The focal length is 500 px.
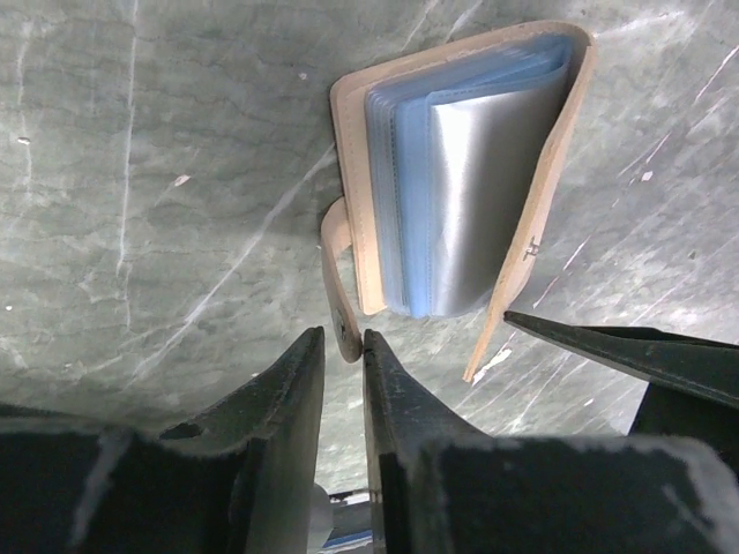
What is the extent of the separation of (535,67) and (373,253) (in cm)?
8.2

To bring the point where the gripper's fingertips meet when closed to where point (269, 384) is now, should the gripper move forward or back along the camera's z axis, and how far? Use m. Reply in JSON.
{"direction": "back", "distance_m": 0.052}

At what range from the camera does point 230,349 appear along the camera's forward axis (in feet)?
0.65

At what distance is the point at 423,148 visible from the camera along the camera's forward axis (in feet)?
0.48

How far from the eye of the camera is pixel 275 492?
68mm

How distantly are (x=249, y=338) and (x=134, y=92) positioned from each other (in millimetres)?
103

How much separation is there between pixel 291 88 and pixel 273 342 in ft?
0.34

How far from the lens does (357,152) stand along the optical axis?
157 millimetres

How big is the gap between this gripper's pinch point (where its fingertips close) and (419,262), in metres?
0.04

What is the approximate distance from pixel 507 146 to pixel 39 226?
5.27 inches

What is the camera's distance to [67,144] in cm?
12.4

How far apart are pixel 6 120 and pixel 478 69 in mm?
123

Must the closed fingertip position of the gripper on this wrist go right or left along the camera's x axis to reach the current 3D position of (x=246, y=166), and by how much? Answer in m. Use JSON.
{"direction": "left", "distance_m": 0.029}

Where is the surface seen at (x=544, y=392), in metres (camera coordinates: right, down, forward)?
(0.129, 0.086, 0.368)

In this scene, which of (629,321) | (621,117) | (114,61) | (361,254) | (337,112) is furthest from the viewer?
(629,321)

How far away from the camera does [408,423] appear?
7.9 centimetres

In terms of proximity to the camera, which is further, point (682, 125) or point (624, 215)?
point (624, 215)

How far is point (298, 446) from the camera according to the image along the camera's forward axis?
0.09 meters

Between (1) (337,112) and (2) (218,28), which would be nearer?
(2) (218,28)

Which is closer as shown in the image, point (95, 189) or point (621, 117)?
point (95, 189)

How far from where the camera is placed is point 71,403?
0.587ft

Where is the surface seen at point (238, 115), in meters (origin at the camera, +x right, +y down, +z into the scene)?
(-0.037, -0.045, 0.139)

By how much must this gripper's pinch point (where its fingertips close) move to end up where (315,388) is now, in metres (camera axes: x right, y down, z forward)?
(-0.005, 0.008, -0.029)

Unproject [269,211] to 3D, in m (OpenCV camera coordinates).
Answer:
(-0.033, -0.021, 0.164)

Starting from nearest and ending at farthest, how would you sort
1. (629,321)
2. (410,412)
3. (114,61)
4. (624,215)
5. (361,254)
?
(410,412) → (114,61) → (361,254) → (624,215) → (629,321)

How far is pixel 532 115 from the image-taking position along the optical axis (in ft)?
0.47

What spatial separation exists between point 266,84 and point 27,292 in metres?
0.09
